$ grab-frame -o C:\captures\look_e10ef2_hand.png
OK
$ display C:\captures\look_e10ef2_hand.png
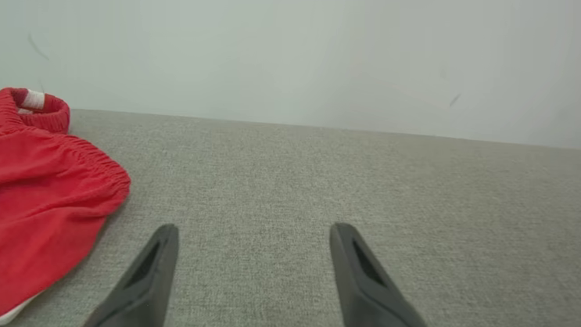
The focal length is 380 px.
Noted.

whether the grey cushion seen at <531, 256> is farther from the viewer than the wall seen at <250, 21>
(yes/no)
No
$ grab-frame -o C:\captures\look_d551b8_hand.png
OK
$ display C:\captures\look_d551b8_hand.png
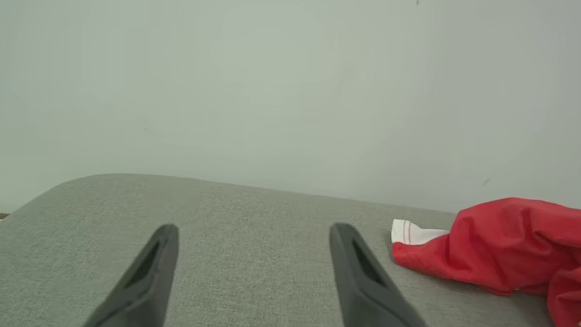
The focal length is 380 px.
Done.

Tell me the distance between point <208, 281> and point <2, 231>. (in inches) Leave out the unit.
8.9
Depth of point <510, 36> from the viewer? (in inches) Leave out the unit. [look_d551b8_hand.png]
22.2
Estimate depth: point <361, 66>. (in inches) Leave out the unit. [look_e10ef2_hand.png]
20.5
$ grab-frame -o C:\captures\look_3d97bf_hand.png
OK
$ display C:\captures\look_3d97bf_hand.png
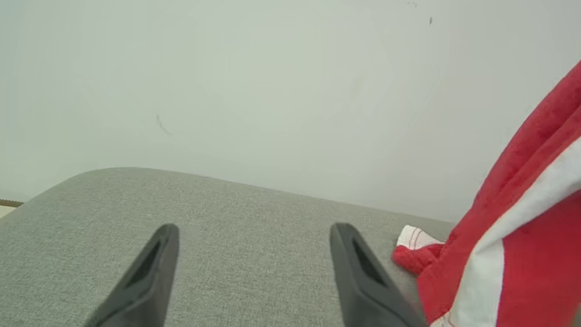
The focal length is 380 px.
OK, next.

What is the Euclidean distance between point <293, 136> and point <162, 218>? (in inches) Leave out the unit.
12.2
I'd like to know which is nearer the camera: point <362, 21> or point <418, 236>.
point <418, 236>
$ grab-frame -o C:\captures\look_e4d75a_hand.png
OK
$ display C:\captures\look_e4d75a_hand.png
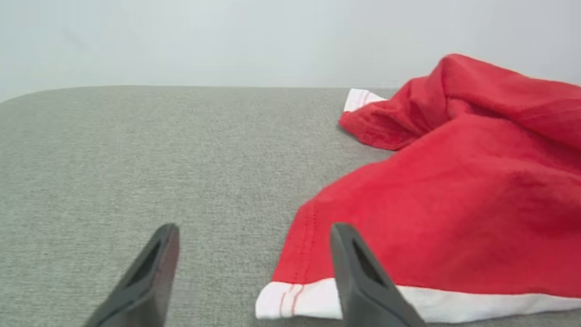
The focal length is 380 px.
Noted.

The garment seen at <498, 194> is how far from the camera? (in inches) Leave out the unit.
7.8
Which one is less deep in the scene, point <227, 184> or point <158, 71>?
point <227, 184>
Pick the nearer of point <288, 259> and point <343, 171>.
point <288, 259>
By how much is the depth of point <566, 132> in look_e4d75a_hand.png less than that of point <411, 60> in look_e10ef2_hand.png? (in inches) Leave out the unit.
11.5
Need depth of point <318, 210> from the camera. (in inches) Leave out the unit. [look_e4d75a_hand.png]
8.1
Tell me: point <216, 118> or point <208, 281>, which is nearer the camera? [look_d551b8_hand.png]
point <208, 281>
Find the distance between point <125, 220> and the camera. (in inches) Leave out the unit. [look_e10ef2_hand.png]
7.7
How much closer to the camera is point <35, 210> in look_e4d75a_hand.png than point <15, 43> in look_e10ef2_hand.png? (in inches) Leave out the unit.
8.7
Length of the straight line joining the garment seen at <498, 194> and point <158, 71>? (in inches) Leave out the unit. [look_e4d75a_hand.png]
20.3
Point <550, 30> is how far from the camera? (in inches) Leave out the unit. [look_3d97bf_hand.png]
22.6
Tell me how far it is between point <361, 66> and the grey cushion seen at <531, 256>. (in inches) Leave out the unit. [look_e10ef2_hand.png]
13.9
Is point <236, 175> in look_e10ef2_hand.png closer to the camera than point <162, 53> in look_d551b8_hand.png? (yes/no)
Yes
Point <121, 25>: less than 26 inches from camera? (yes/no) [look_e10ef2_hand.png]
Yes
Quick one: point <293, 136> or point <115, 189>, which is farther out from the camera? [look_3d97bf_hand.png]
point <293, 136>
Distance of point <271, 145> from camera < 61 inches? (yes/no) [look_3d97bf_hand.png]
Yes
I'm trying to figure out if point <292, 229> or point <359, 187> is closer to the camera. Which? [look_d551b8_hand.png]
point <292, 229>
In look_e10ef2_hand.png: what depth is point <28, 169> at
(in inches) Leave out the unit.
6.7
